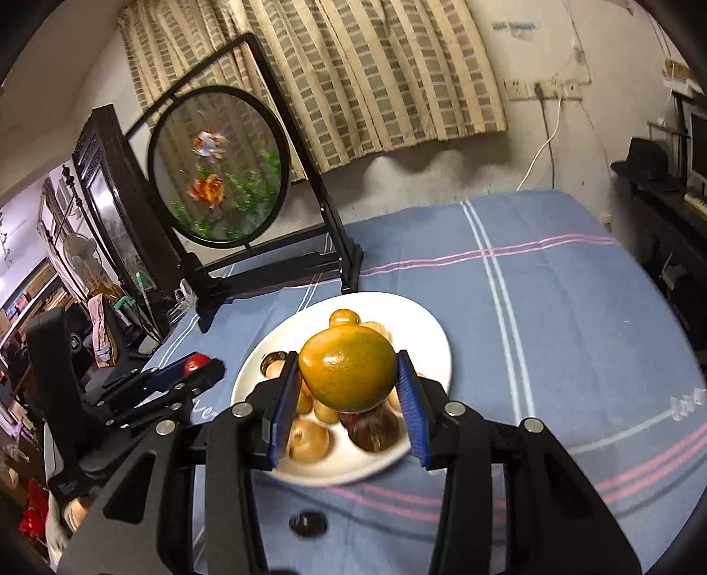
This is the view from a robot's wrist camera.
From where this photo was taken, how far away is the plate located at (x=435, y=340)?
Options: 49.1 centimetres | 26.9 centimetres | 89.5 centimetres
26.9 centimetres
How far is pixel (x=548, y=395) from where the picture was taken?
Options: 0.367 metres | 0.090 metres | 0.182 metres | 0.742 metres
0.182 metres
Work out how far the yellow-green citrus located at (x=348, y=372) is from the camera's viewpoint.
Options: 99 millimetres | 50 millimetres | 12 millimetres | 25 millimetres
99 millimetres
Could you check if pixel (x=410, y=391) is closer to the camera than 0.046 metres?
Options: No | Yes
No
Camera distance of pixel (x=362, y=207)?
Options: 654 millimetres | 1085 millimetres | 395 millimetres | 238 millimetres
1085 millimetres
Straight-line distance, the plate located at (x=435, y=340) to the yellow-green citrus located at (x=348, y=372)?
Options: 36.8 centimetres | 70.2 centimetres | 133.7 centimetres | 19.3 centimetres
19.3 centimetres
